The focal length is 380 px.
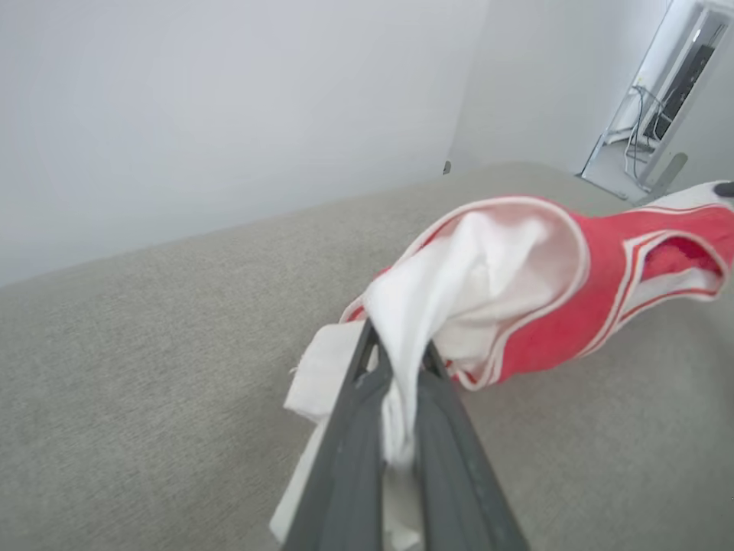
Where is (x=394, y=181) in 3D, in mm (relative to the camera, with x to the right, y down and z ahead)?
(49, -171, 680)

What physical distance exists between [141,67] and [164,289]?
0.22m

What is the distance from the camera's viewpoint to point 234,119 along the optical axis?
0.44 meters

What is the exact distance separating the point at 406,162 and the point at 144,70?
42.2cm

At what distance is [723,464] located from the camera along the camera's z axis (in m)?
0.26

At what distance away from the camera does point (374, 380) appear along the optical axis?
0.07 meters

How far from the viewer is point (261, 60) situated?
16.45 inches

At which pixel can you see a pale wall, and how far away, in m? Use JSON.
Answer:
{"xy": [137, 115], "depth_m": 0.373}

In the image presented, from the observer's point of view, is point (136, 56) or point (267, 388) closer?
point (267, 388)

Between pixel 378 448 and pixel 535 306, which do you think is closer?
pixel 378 448

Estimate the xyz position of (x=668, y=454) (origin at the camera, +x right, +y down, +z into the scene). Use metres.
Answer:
(0.216, 0.129, 0.251)

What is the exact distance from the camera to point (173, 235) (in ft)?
1.54

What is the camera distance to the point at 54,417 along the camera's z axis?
0.22 m

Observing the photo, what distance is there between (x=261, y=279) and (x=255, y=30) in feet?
0.91

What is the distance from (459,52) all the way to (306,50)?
0.953ft

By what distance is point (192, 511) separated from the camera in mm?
192

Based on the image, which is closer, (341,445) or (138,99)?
(341,445)

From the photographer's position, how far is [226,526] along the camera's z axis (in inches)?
7.44
